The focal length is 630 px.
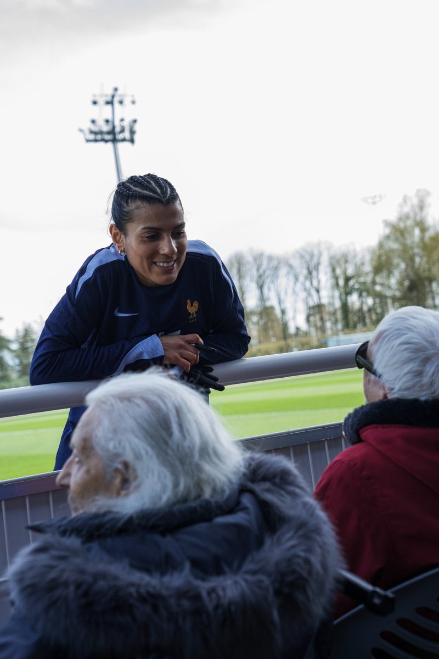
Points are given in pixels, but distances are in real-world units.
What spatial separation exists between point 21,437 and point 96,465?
16.6 m

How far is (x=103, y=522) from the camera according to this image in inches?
36.5

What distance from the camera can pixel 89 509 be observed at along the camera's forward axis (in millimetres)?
1067

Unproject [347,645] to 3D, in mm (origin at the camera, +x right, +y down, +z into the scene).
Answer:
(207, 513, 1016)

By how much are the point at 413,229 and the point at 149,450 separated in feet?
112

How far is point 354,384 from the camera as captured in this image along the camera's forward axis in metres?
21.6

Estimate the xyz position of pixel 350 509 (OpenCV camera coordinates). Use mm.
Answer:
(272, 371, 1292)

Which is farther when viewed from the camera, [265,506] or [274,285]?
[274,285]

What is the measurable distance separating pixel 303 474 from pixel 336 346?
483mm

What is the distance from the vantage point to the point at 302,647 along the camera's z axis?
100cm

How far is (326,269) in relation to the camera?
29.3 meters

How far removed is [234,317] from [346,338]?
2592 cm

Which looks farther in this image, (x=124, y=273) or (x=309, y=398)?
(x=309, y=398)

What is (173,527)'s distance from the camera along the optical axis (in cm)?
93

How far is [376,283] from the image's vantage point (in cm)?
3070

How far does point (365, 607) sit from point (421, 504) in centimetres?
35

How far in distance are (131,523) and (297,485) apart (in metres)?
0.30

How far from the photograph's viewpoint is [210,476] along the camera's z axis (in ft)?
3.34

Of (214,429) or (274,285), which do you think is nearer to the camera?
(214,429)

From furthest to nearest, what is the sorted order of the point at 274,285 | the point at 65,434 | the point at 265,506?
the point at 274,285 > the point at 65,434 > the point at 265,506

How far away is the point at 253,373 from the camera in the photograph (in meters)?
2.14

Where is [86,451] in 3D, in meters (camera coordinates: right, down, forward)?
(-0.23, 0.21, 1.08)

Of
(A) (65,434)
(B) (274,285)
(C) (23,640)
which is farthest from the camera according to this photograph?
(B) (274,285)
